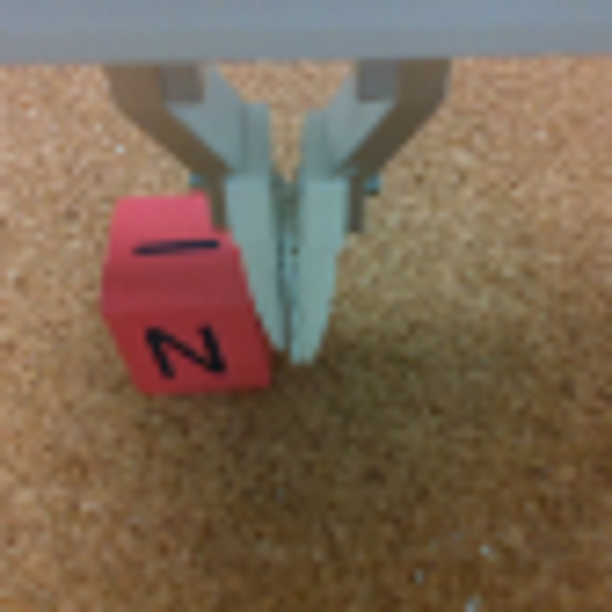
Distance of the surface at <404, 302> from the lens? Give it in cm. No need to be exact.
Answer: 21 centimetres.
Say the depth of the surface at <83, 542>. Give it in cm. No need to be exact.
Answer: 17 centimetres.
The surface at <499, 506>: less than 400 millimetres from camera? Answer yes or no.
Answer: Yes.
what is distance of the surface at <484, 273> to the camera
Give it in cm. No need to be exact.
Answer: 22 centimetres.
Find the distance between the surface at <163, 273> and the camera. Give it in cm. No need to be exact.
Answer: 17 centimetres.
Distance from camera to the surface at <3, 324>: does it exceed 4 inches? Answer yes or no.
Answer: Yes.
